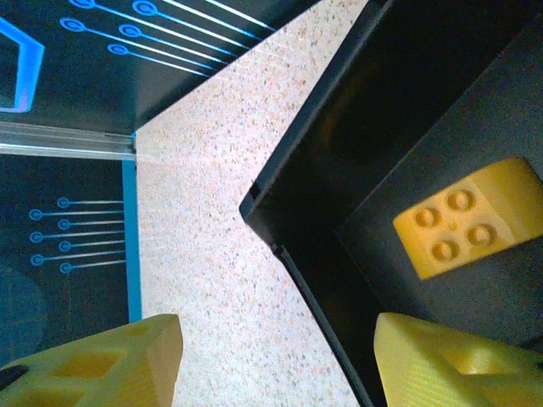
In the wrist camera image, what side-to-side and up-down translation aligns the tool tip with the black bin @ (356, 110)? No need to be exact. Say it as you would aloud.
Right: three centimetres and up: five centimetres
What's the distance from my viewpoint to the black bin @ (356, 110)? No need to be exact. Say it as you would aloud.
Thirteen centimetres
